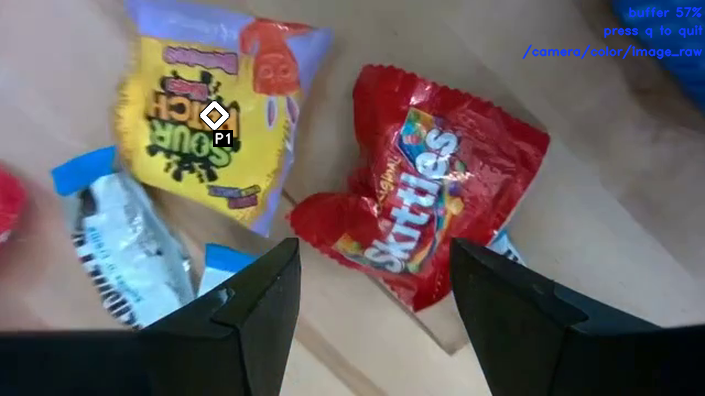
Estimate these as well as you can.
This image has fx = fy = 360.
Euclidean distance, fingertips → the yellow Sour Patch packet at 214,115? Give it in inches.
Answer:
Something like 3.1 inches.
